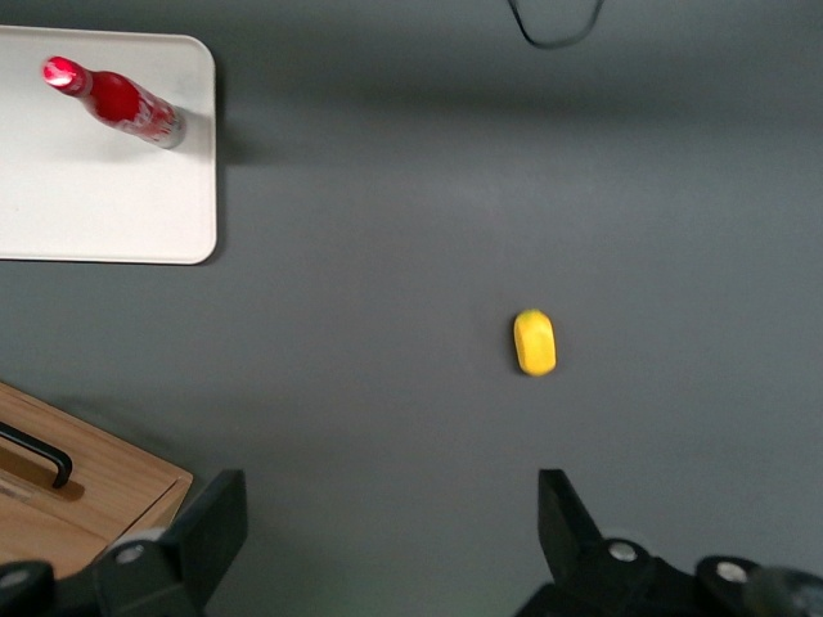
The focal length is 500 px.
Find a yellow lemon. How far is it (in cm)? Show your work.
Location: (534, 341)
Endpoints: (530, 310), (539, 375)
Apparent span = √((539 − 530)² + (375 − 310)²) = 66 px
Actual span ≈ 8.1 cm
Distance from the camera = focal length × actual span ÷ apparent span = 500 × 8.1 ÷ 66 = 61.4 cm
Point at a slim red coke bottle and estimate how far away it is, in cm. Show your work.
Location: (116, 98)
Endpoints: (100, 122), (127, 78)
Apparent span = √((127 − 100)² + (122 − 78)²) = 52 px
Actual span ≈ 4.9 cm
Distance from the camera = focal length × actual span ÷ apparent span = 500 × 4.9 ÷ 52 = 47.1 cm
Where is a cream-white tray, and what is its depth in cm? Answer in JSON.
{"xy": [90, 193], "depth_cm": 59.7}
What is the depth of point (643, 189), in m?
0.63
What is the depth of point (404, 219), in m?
0.62
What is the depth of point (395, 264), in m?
0.62
